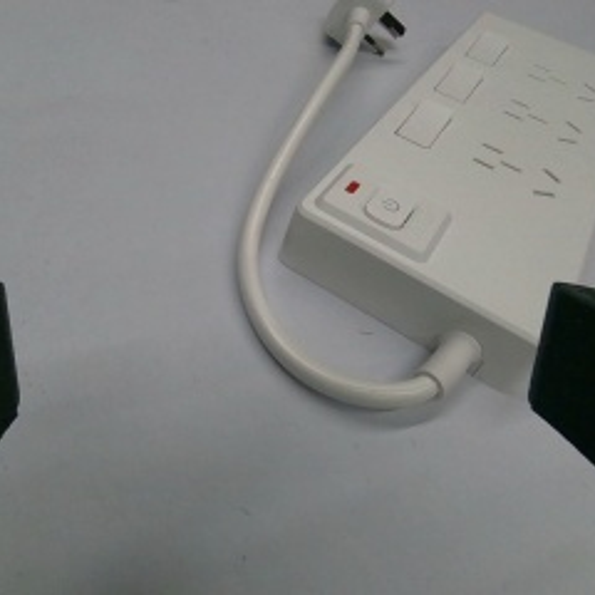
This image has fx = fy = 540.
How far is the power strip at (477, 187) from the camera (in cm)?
18.3
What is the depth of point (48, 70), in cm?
23.9
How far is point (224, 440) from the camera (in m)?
0.144
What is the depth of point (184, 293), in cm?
17.3
